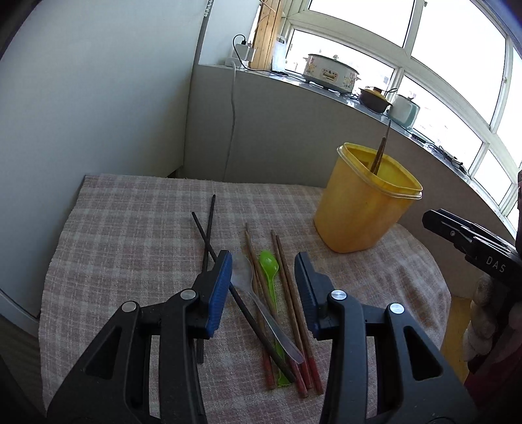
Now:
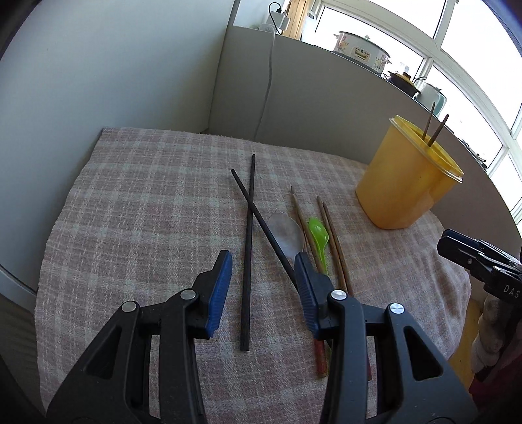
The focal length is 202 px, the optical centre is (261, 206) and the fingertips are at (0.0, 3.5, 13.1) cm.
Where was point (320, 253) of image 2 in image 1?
[269, 282]
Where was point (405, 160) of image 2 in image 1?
[352, 188]
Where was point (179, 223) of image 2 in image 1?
[148, 262]
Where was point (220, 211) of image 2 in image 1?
[181, 250]
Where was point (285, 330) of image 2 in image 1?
[235, 348]
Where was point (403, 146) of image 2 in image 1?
[349, 175]
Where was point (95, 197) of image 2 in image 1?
[82, 239]
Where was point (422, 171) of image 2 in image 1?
[367, 197]
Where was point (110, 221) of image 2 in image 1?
[95, 260]
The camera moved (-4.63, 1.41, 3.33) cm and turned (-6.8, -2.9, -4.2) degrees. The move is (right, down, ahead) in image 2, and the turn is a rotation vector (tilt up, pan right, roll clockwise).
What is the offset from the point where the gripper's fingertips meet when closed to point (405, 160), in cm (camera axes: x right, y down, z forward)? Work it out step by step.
Same point in image 1: (352, 188)
Lens distortion: too large to triangulate
Estimated depth: about 19.2 cm
Right of the camera: about 17.2 cm
Down from the camera: about -5.5 cm
From the fingertips = (right, down, depth) - fingertips = (17.2, -5.5, 19.2) - (0.0, 3.5, 13.1) = (17.2, -9.0, 6.1) cm
Would the fingertips close on that exact spot? no
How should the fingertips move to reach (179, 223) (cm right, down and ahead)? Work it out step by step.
Same point in image 1: (148, 262)
Lens distortion: too large to triangulate
Estimated depth: about 18.1 cm
Right of the camera: about -7.9 cm
Down from the camera: about 1.6 cm
From the fingertips = (right, down, depth) - fingertips = (-7.9, 1.6, 18.1) - (0.0, 3.5, 13.1) = (-7.9, -1.9, 5.0) cm
Would the fingertips close on that exact spot? no
